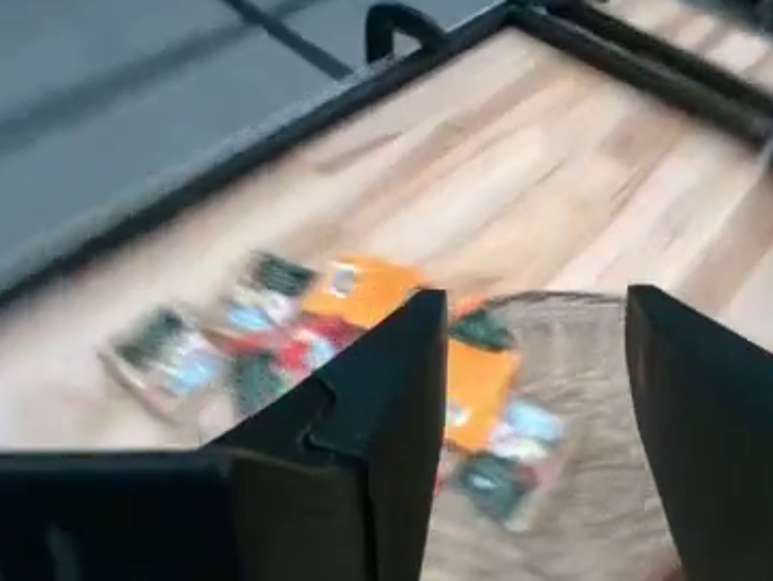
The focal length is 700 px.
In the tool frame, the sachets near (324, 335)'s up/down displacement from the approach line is 18.8 cm down.
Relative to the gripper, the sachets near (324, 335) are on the left.
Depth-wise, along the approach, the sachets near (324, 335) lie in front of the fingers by 31.1 cm.
